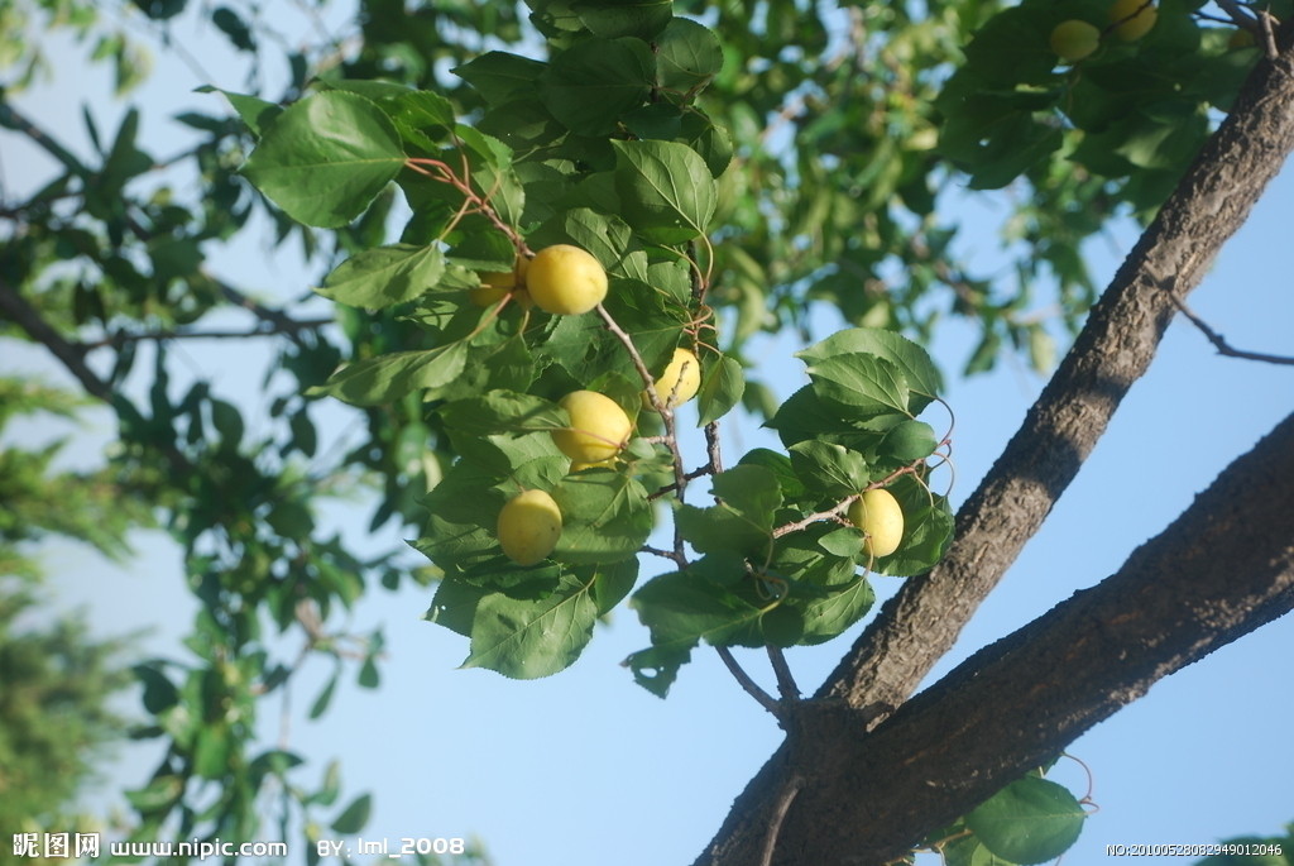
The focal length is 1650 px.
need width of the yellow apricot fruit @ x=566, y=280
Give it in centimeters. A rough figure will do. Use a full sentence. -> The yellow apricot fruit @ x=566, y=280 is roughly 4 cm across.
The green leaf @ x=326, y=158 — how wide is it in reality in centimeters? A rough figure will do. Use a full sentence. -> Measured across, the green leaf @ x=326, y=158 comes to 6 cm.
